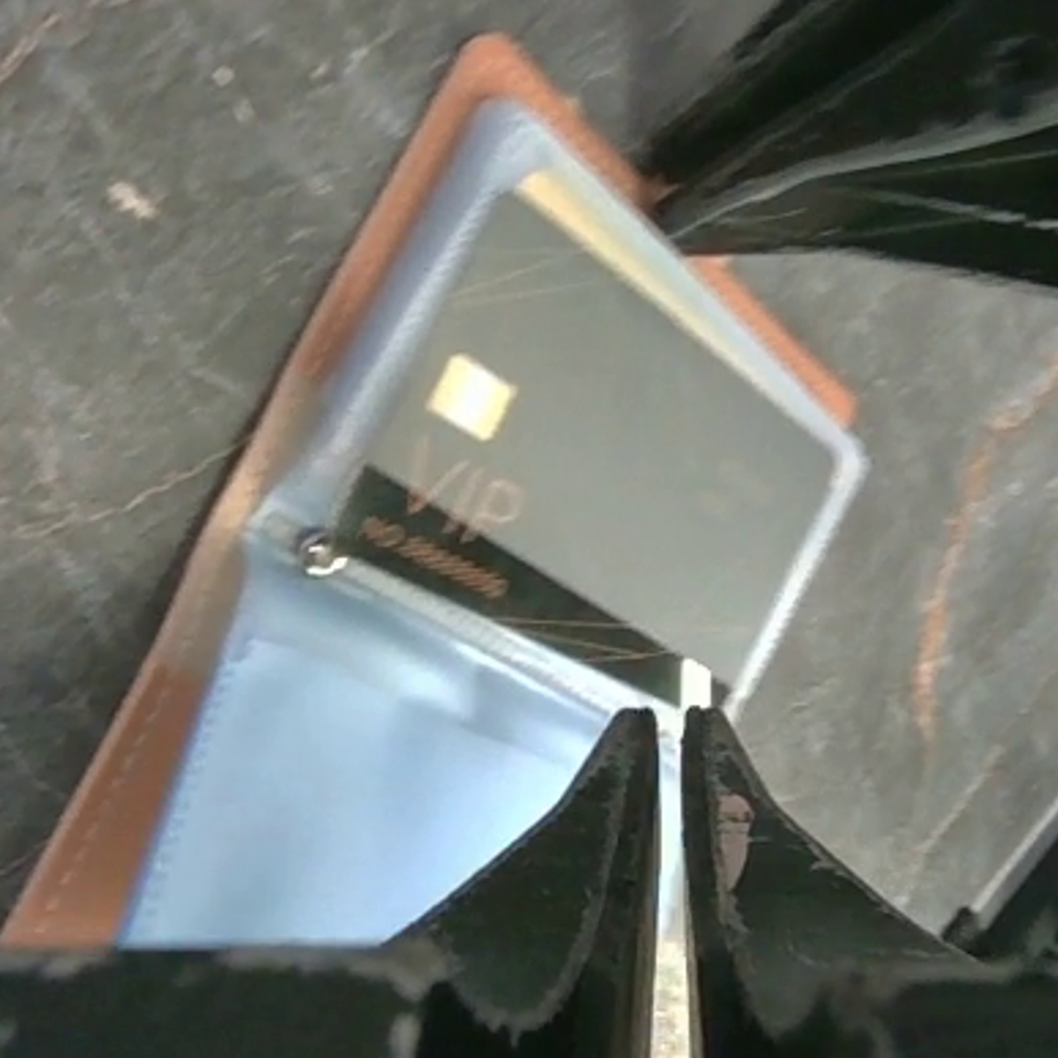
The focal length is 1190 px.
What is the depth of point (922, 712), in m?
0.29
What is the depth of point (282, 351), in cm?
15.9
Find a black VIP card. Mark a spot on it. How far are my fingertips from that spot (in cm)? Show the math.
Where the fingertips would meet: pixel (667, 737), depth ≈ 14.9 cm
Black VIP card: pixel (594, 487), depth ≈ 17.9 cm
Ahead = object depth - fingertip depth = 17.9 - 14.9 = 3.0 cm
Right of the fingertips ≈ -1.1 cm
Down from the fingertips ≈ -3.4 cm
Distance = √(ahead² + right² + down²) = √(3.0² + (-1.1)² + (-3.4)²) = 4.7 cm
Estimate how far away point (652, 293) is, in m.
0.18
